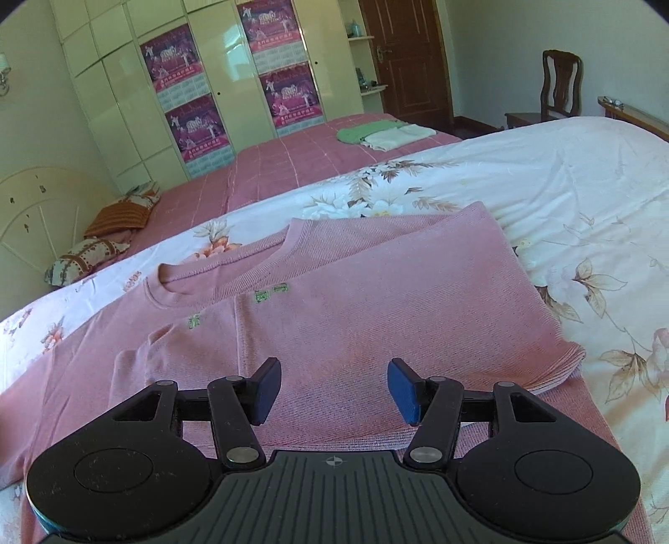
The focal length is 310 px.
Q1. What's the z-distance of the point at (156, 156) from the camera?
A1. 1.87 metres

Q2. Could you tell me how far apart the point at (384, 95) and the point at (422, 175) really are?
A2. 2.68 metres

Q3. Where along the depth axis is the point at (419, 58), counting from the camera?
A3. 2.29 metres

Q4. Distance of the point at (422, 175) from the lens?
A4. 0.36 metres

Q5. Work out how far the point at (384, 95) is from the camera's viewpoint.
A5. 2.45 metres

Q6. Depth estimate for the point at (388, 70), please.
A6. 2.31 metres

